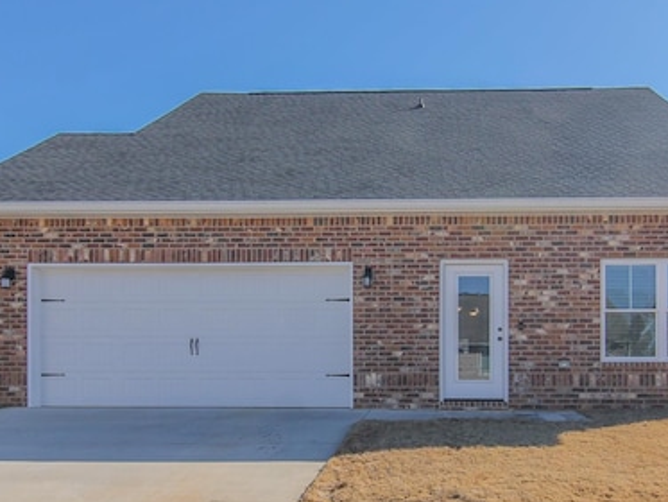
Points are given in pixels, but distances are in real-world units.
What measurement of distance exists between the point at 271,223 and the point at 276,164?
1.42m

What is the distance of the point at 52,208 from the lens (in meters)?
10.3

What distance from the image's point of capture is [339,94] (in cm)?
1442

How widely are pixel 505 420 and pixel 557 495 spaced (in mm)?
3787

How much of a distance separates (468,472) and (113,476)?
3133 millimetres

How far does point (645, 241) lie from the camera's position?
33.1ft

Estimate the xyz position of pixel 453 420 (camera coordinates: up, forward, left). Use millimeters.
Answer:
(-2096, 8847, -1488)

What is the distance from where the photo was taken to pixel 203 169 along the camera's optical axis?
11.4 metres

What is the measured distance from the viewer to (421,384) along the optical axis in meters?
10.2

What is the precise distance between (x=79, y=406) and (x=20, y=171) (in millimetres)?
3838

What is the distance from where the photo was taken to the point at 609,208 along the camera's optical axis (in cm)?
998

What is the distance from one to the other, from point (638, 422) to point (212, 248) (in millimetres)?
6112

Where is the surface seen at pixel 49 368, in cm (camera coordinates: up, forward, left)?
(-173, 1063, 419)

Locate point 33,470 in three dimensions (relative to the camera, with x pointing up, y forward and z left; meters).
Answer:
(-2.04, 6.67, 2.79)

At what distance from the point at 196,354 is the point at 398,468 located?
516 centimetres

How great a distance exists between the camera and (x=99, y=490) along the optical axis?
593 cm

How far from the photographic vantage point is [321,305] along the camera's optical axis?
10419 mm

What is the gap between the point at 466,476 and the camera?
572 centimetres
